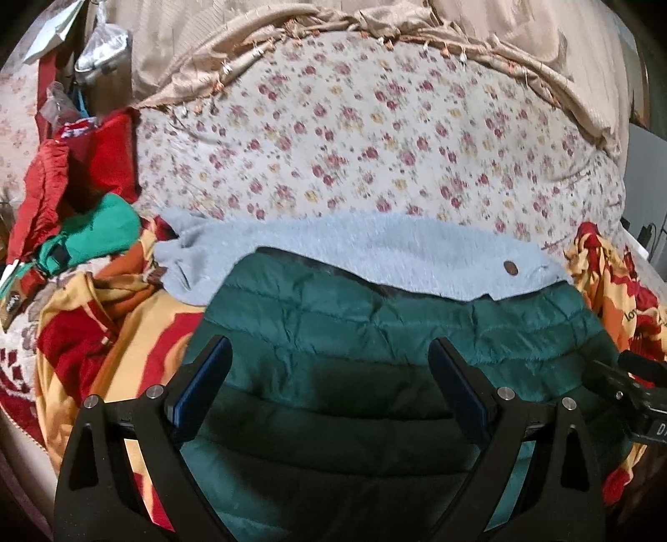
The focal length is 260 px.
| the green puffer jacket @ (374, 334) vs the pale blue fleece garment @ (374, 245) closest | The green puffer jacket. |
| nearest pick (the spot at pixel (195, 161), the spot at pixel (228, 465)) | The spot at pixel (228, 465). |
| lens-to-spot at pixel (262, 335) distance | 18.9 centimeters. |
